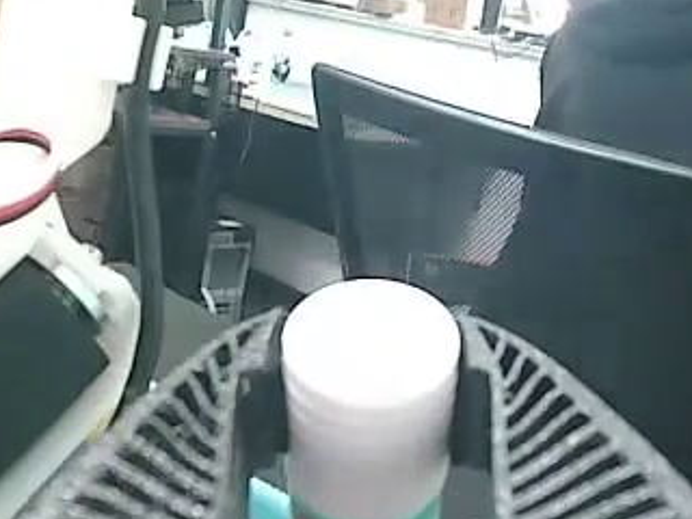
Which has the larger distance to the camera, the glue stick @ (368,485) or pixel (563,176)? Reply in plain English.
=> Pixel (563,176) is the farther one.
Note to self: check how much farther pixel (660,401) is from the camera than pixel (563,511). No need to be exact. Reply in plain English.
=> 25 in more distance.
distance from the glue stick @ (368,485) to pixel (660,401)? No need to be exact. Reply in plain English.
=> It's about 26 in.
From the camera, how far is pixel (310,318)? No need to be exact. Reply in plain English.
=> Depth: 5 in.
How much is the distance from pixel (310,318) to pixel (459,161)? No need to be exact. Reply in plain English.
=> roughly 25 in
Which has the larger depth value, pixel (634,176) or pixel (411,165)? Reply in plain English.
=> The farther one is pixel (411,165).
